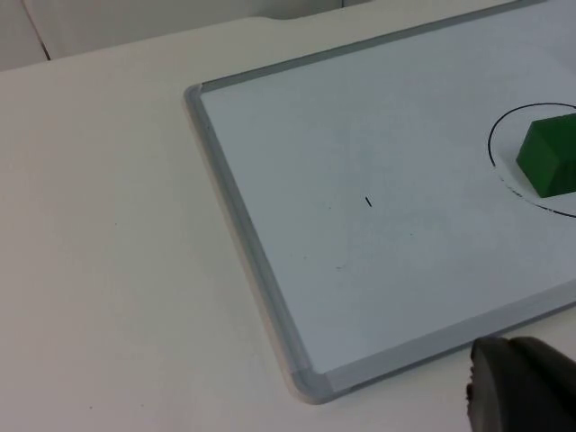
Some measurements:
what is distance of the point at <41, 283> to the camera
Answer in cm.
47.3 cm
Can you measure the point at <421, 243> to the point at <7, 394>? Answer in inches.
13.6 in
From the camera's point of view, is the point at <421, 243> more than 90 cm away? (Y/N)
N
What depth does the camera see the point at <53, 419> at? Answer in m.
0.397 m
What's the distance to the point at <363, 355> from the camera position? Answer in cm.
41.5 cm
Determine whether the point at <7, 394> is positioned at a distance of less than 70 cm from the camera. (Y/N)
Y
